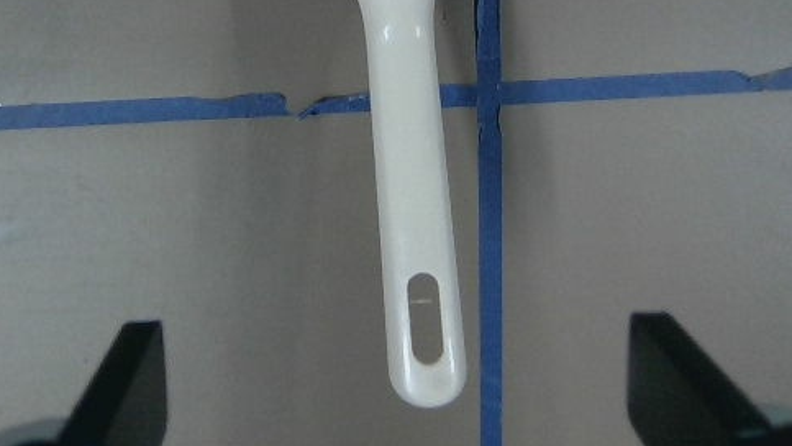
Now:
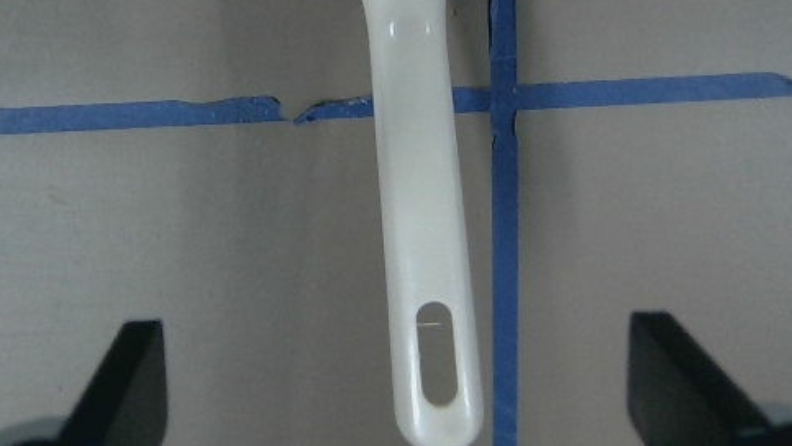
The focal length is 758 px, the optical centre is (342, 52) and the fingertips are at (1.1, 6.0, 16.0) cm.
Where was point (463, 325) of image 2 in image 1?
[448, 294]
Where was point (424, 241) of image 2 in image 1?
[415, 220]
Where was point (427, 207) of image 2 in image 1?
[417, 191]
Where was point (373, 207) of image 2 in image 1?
[370, 193]
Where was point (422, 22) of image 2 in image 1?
[413, 26]
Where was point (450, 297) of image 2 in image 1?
[437, 269]
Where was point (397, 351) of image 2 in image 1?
[390, 316]
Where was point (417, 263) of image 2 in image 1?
[408, 239]
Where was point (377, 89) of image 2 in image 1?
[374, 87]
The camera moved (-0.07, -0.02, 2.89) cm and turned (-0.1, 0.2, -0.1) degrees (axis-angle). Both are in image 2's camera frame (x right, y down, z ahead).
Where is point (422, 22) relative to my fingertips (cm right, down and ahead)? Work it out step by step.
Same point in image 1: (413, 26)
Lens distortion: small, but the point shifts too little to triangulate reliably
Depth by eye ≈ 22.0 cm
Right of the camera = (x − centre x) × depth ÷ focal length = (422 − 342) × 22.0 ÷ 758 = 2.3 cm
Down from the camera = (y − centre y) × depth ÷ focal length = (22 − 52) × 22.0 ÷ 758 = -0.9 cm
Offset = (right, down, depth) − fingertips = (2.3, -0.9, 22.0) − (1.1, 6.0, 16.0) = (1.2, -6.9, 6.0) cm
Would the fingertips close on that exact spot? no
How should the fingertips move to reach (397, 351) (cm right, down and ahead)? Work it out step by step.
Same point in image 1: (390, 316)
Lens distortion: small
Without the rotation = (390, 316) rotated by (0.1, -0.2, 0.1) degrees = (387, 315)
Parallax in y = 315 − 351 = -36 px
Pixels from centre = 315 − 52 = 263 px
Depth = (focal length × move down − pixels from centre × move ahead) ÷ parallax = (758 × (-0.02) − 263 × 2.89) ÷ (-36) = (-15.16 − 760.07) ÷ (-36) = -775.23 ÷ (-36) = 21.5 cm
Right of the camera = (x − centre x) × depth ÷ focal length = (397 − 342) × 21.5 ÷ 758 = 1.6 cm
Down from the camera = (y − centre y) × depth ÷ focal length = (351 − 52) × 21.5 ÷ 758 = 8.5 cm
Offset = (right, down, depth) − fingertips = (1.6, 8.5, 21.5) − (1.1, 6.0, 16.0) = (0.5, 2.5, 5.5) cm
Would the fingertips close on that exact spot? no
